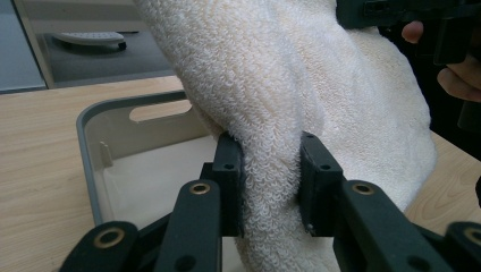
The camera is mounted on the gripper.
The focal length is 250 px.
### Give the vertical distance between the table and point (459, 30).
approximately 9 inches

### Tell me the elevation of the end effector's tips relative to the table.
approximately 7 inches

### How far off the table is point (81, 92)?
approximately 0 inches

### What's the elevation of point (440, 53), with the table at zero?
approximately 9 inches

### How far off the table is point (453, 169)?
approximately 0 inches

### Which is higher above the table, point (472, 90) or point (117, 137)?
point (472, 90)

